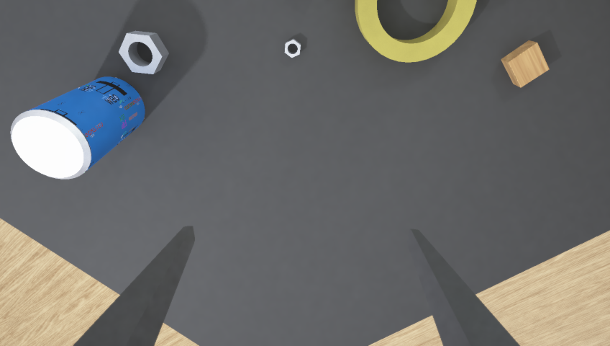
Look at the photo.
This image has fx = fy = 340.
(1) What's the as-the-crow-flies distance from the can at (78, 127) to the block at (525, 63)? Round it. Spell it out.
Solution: Forty-four centimetres.
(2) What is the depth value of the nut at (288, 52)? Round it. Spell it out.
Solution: Thirty-six centimetres.
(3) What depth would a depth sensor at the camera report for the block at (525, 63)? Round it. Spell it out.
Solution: Thirty-six centimetres.
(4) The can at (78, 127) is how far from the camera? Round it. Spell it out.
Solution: Twenty-nine centimetres.
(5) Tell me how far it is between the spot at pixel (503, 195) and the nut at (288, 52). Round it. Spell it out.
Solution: Thirty-four centimetres.
